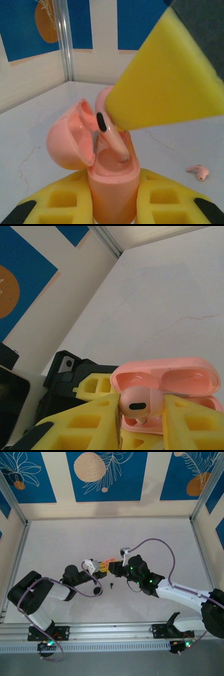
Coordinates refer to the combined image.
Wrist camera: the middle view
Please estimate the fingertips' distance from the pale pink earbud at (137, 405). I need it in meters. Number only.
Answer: 0.014
